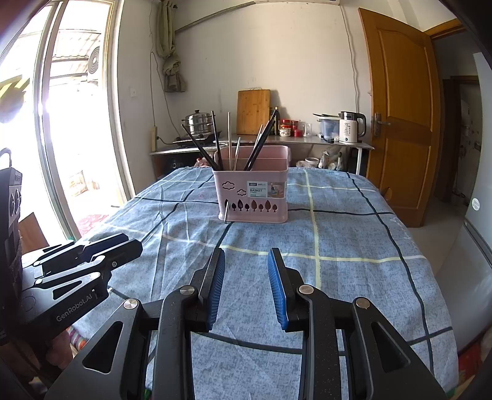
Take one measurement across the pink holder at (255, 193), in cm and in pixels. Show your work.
Actual size ≈ 13.9 cm
Edges: (215, 182), (286, 184)
Size in pixels = √((286 − 215)² + (184 − 182)²) = 71 px
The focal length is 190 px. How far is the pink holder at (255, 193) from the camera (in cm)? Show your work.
Depth = focal length × actual size / size in pixels = 190 × 13.9 / 71 = 37.2 cm
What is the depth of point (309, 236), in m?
0.327
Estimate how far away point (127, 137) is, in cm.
125.3
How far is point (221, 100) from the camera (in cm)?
164.2
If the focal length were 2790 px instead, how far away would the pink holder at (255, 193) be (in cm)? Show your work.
Depth = focal length × actual size / size in pixels = 2790 × 13.9 / 71 = 546.2 cm
